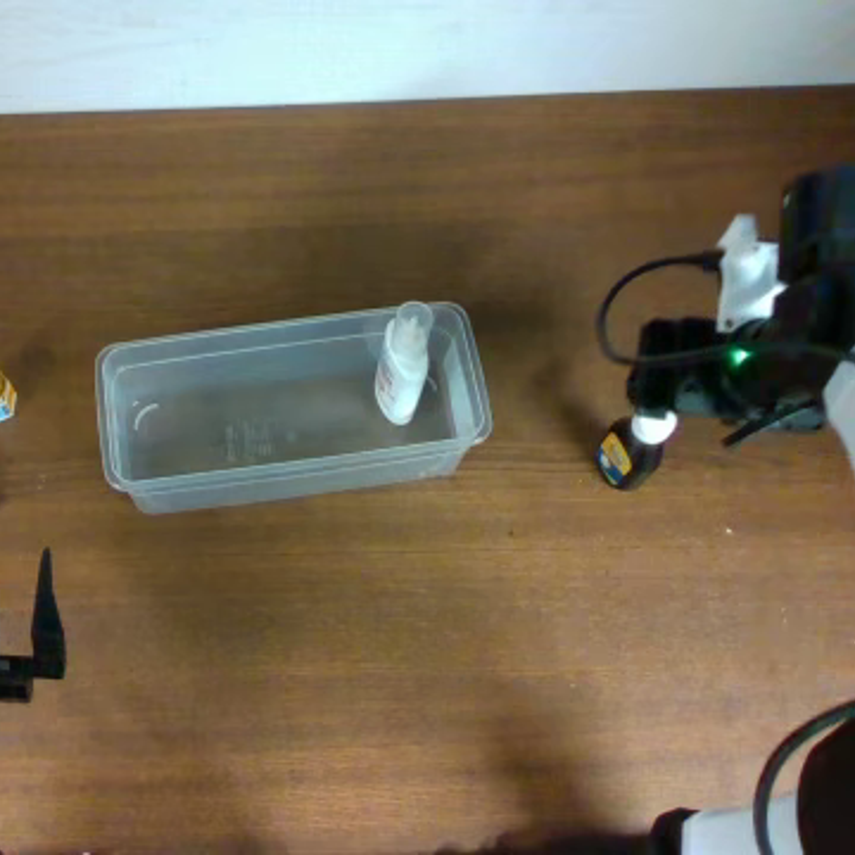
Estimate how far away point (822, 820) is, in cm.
48.2
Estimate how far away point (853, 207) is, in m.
0.61
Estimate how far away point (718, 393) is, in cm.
71.6
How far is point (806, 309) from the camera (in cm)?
56.6
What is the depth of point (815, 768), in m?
0.49
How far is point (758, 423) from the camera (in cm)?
72.2
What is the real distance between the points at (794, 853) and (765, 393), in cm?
27.1
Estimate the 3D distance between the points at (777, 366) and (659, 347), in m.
0.10
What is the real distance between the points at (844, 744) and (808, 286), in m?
0.23
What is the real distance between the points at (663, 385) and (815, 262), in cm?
14.6
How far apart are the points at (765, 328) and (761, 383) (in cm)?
3.4
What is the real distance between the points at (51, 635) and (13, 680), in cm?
3.6
